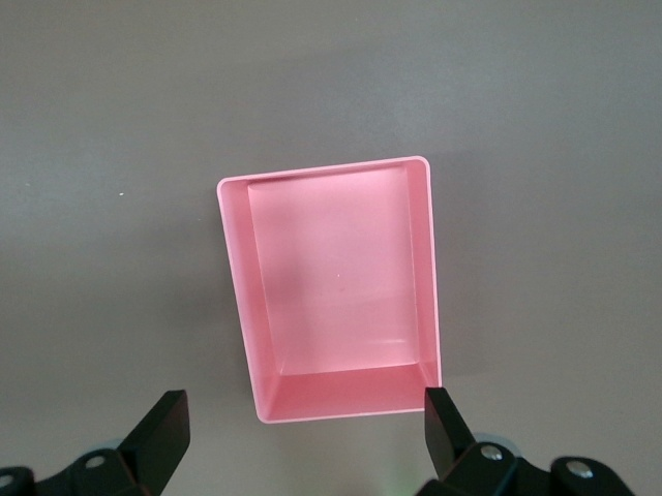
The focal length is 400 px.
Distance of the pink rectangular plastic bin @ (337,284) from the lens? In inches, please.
23 inches
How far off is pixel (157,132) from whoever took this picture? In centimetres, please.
54 centimetres
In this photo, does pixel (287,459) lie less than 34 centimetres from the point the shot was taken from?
no
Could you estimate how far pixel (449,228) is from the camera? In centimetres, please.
55 centimetres
